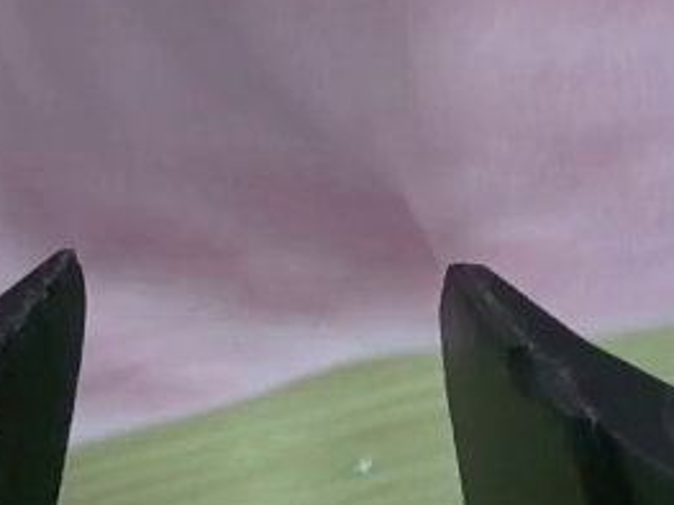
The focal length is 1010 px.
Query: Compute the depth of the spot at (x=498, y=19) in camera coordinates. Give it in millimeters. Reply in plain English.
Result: Relative to the camera, the spot at (x=498, y=19) sits at a depth of 154 millimeters.
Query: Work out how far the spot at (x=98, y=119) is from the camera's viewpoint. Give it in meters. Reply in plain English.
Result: The camera sees the spot at (x=98, y=119) at a depth of 0.157 meters.
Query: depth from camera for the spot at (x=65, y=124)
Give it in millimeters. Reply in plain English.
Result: From where the picture was taken, the spot at (x=65, y=124) is about 157 millimeters away.
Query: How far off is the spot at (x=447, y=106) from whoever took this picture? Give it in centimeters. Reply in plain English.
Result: In camera coordinates, the spot at (x=447, y=106) has a depth of 16.2 centimeters.
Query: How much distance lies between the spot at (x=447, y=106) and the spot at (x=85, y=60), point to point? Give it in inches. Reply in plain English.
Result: Measured in 3D, the distance from the spot at (x=447, y=106) to the spot at (x=85, y=60) is 2.3 inches.
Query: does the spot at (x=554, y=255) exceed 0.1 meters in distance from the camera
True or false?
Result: true
